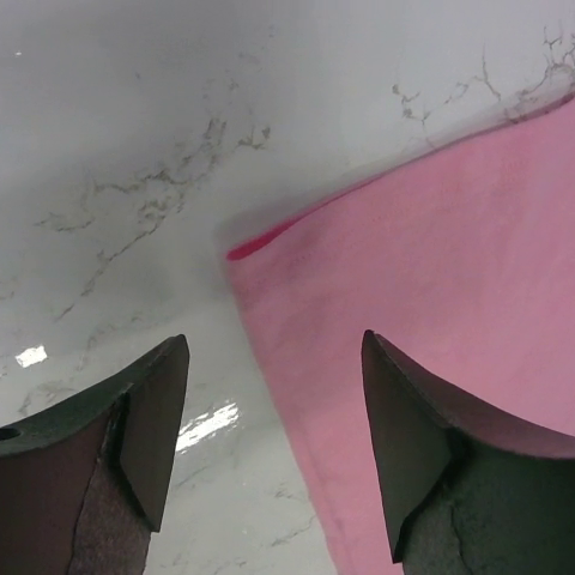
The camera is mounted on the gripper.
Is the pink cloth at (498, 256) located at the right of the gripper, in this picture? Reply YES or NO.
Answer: YES
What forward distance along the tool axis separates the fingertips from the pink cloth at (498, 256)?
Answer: About 6.9 cm
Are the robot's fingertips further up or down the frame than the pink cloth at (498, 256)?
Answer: Down
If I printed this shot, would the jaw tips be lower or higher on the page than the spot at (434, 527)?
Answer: Higher
